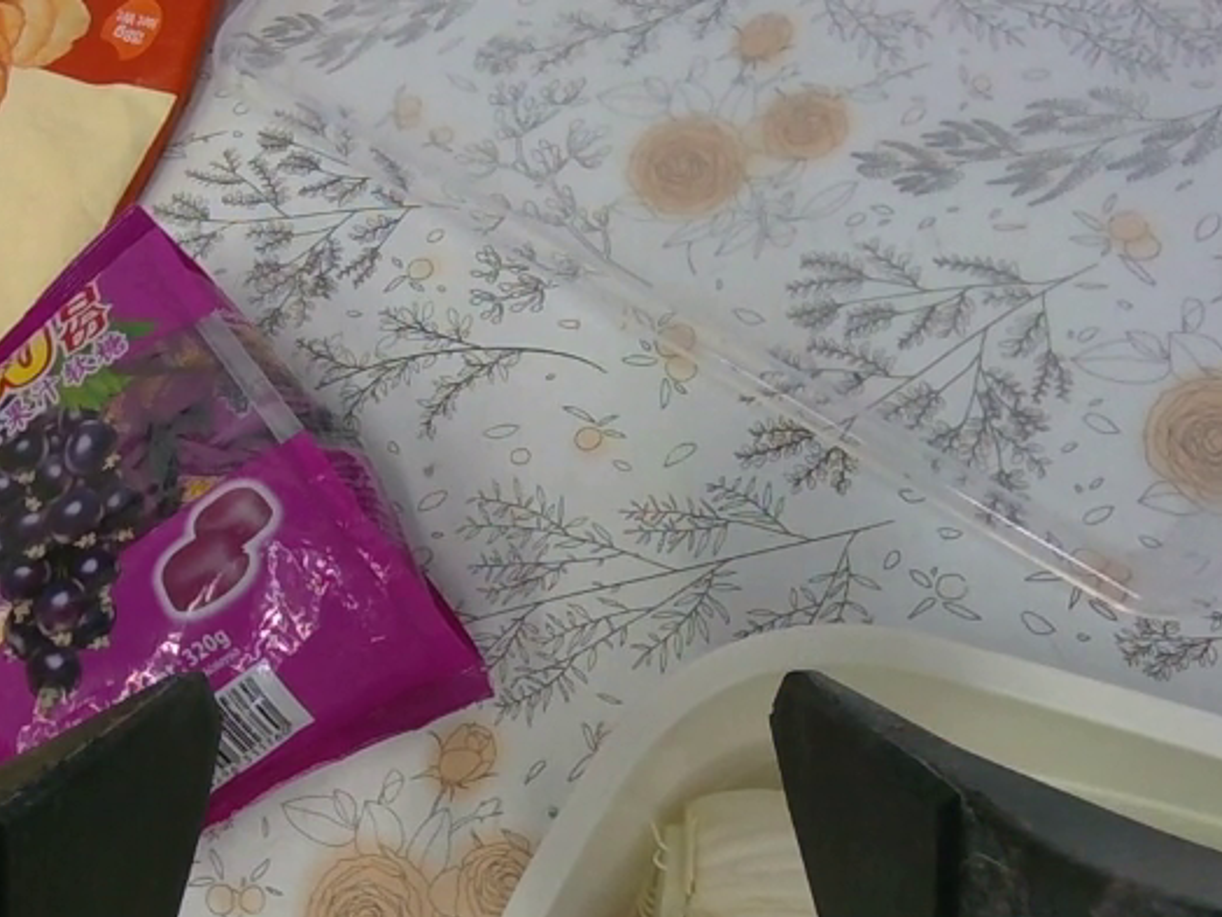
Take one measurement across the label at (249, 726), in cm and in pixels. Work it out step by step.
Physical size ≈ 2.0 cm
Edges: (224, 689), (267, 752)
Size in pixels = √((267 − 224)² + (752 − 689)²) = 76 px
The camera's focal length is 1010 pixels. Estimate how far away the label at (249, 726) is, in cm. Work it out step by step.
Depth = focal length × physical size / size in pixels = 1010 × 2.0 / 76 = 26.6 cm
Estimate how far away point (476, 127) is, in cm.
36.3
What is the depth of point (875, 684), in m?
0.213
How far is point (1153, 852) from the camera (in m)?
0.081
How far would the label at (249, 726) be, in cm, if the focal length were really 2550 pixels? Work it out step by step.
Depth = focal length × physical size / size in pixels = 2550 × 2.0 / 76 = 67.1 cm
